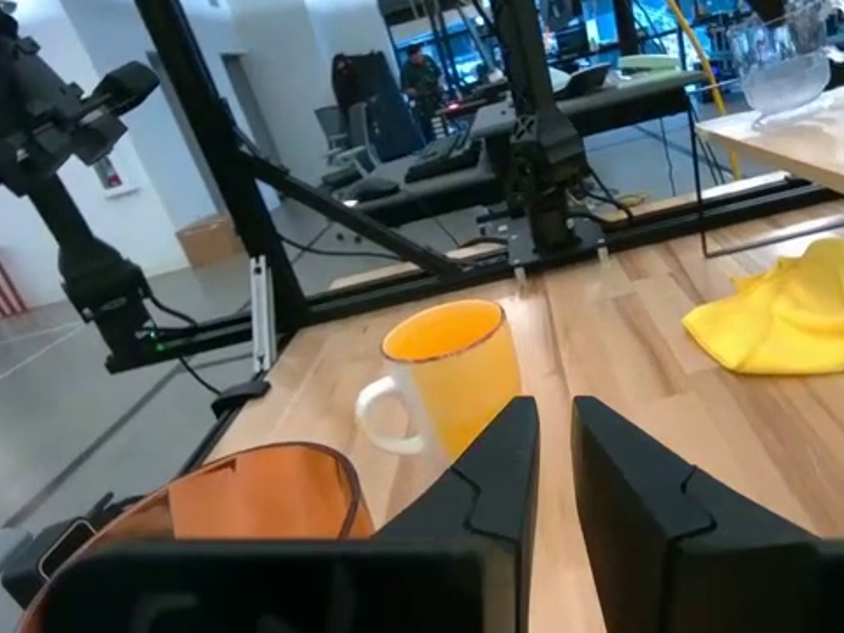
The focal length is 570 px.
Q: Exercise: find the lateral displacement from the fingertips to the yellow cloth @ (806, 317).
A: 22.4 cm right
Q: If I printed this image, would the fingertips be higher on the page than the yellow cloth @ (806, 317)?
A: no
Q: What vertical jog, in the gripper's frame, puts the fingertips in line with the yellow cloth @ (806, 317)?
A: 10.0 cm down
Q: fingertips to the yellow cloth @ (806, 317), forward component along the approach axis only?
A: ~32.6 cm
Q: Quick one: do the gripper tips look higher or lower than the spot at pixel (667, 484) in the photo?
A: higher
